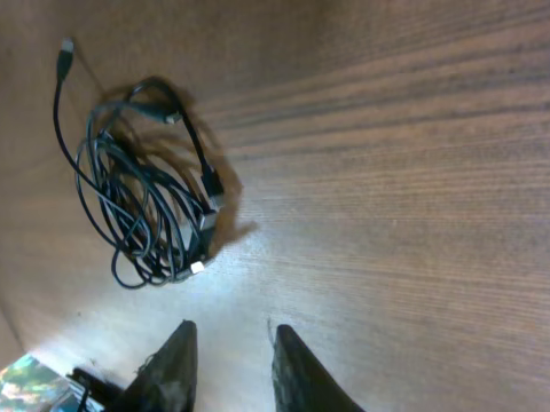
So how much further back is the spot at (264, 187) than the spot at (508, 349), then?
0.041 m
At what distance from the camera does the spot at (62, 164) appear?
0.349 m
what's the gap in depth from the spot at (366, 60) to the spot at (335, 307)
0.066 m
